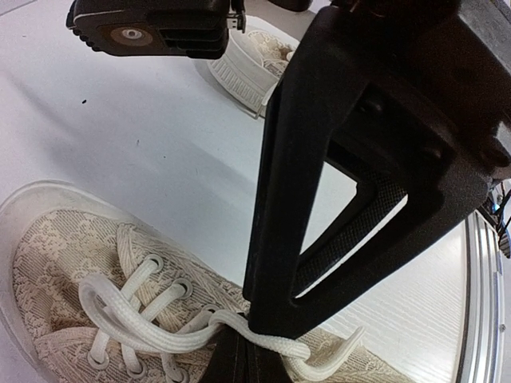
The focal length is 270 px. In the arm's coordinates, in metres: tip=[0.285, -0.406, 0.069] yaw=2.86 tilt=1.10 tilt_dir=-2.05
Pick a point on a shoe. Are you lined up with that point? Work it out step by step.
Shoe: pixel (73, 249)
Where the gripper would land if lowered vertically: (249, 324)
Offset right in the picture ≈ -0.076 m
Offset up in the picture ≈ 0.025 m
Picture right, in the arm's axes = (cos(yaw), sin(yaw)) = (cos(2.86), sin(2.86)) = (-0.961, 0.278)
Picture up, in the arm's axes = (-sin(yaw), cos(yaw)) = (-0.278, -0.961)
Move = offset right × picture right + offset up × picture up = -0.076 × (-0.961, 0.278) + 0.025 × (-0.278, -0.961) = (0.066, -0.045) m
New position = tip + move = (0.285, -0.406) + (0.066, -0.045) = (0.351, -0.451) m
Length of the move = √(0.066² + (-0.045)²) = 0.080 m
Lined up (within 0.02 m)? 0.080 ≥ 0.02, so no
